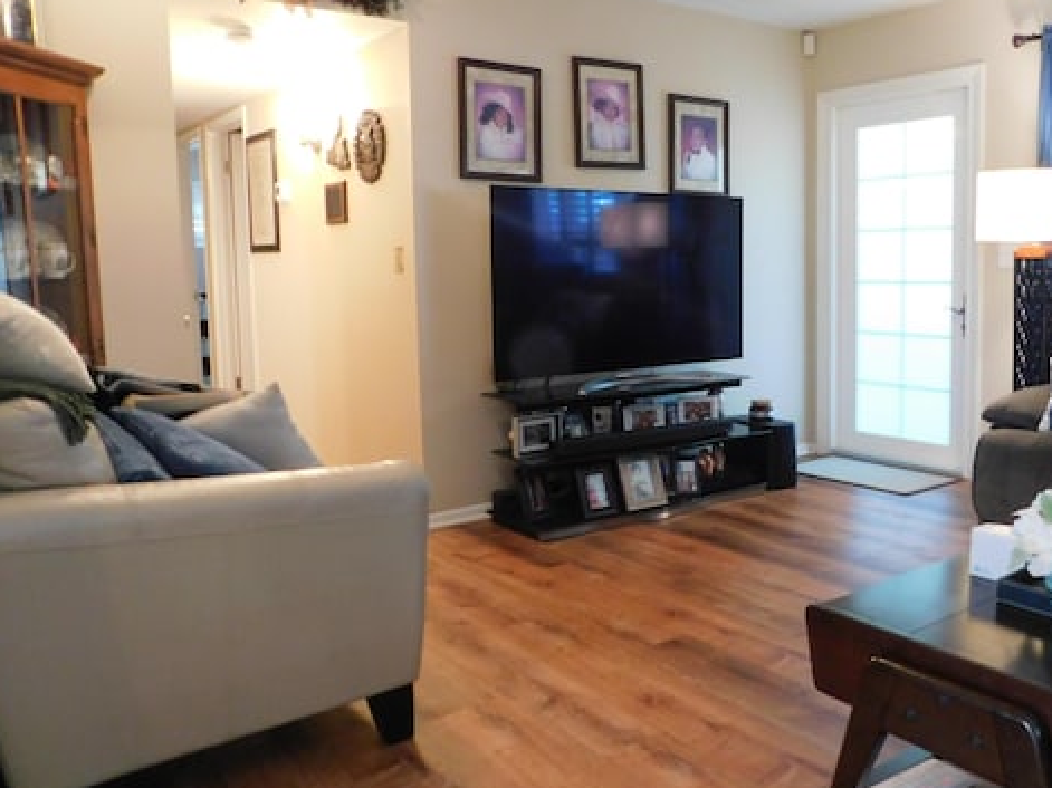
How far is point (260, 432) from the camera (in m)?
2.422
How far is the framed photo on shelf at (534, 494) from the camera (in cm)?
414.1
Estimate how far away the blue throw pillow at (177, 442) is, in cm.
214.6
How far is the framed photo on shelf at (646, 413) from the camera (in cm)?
443.0
